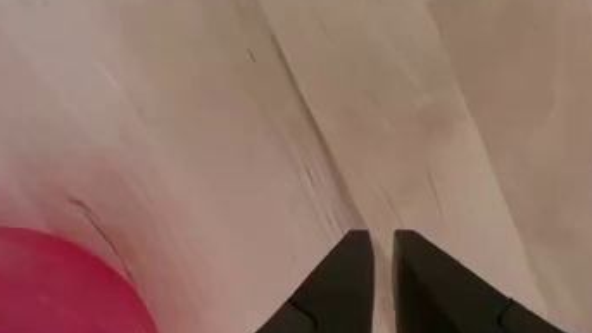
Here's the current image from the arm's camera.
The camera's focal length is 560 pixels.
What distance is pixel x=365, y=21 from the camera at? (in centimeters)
16.9
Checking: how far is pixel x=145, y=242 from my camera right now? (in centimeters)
18.8
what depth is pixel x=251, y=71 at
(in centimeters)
17.3
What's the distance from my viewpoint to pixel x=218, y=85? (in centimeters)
17.4
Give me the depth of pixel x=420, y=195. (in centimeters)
18.5
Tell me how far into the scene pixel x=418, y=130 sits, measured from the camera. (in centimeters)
17.9
